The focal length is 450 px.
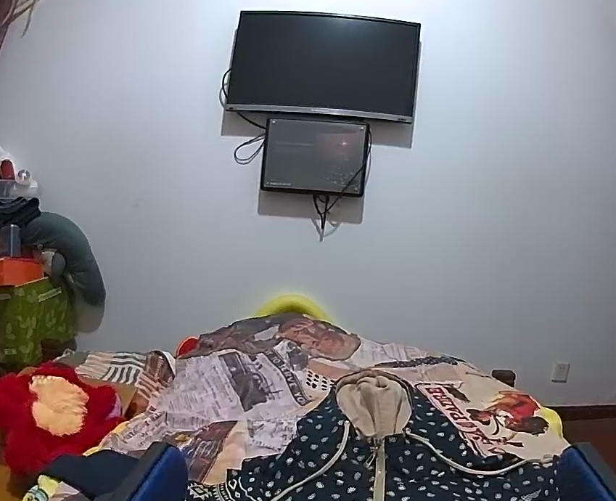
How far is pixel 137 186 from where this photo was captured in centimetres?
179.6

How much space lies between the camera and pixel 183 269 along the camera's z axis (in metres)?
1.827

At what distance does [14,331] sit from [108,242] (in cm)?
58.0

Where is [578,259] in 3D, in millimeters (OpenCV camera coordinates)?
(1226, 6, 1772)

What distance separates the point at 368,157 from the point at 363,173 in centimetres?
6.6

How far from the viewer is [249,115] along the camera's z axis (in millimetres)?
1755

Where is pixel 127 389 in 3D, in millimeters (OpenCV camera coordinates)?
(-459, 325, 1008)

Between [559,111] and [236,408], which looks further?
[559,111]

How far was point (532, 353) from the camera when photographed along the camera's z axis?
1825 millimetres

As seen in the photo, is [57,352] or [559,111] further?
[559,111]

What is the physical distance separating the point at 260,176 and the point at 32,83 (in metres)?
1.289

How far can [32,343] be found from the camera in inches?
57.18

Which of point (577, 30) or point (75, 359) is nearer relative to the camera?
point (75, 359)

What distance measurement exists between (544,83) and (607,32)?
0.541 meters

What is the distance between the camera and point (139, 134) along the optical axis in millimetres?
1774

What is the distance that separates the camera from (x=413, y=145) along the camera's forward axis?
5.731 ft

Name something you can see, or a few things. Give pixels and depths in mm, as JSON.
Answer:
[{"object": "bed", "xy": [255, 397], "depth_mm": 839}]

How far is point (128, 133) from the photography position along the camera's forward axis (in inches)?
69.86
